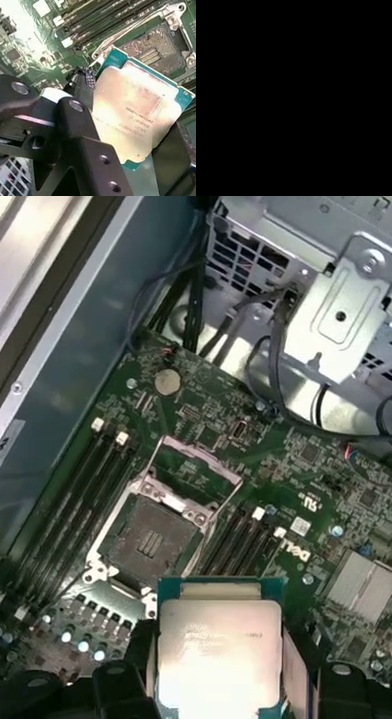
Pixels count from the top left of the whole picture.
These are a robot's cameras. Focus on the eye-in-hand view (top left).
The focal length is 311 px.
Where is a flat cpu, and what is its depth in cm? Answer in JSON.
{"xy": [135, 111], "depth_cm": 14.9}
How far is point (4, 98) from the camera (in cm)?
9.9
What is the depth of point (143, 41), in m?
0.308
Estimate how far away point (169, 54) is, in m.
0.314
